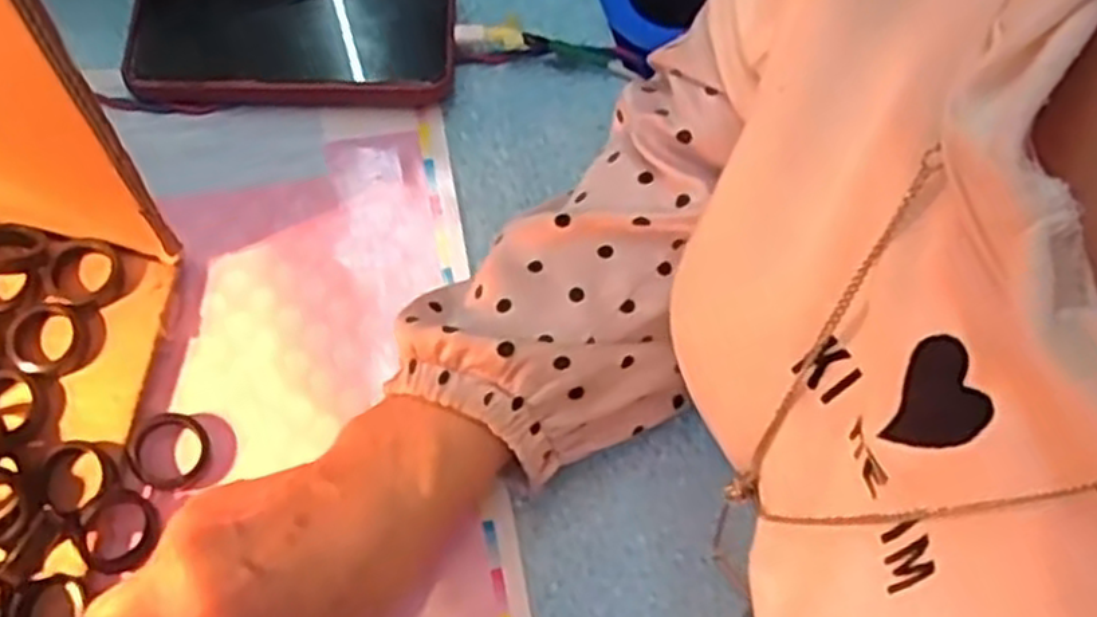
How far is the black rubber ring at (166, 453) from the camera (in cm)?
41.4
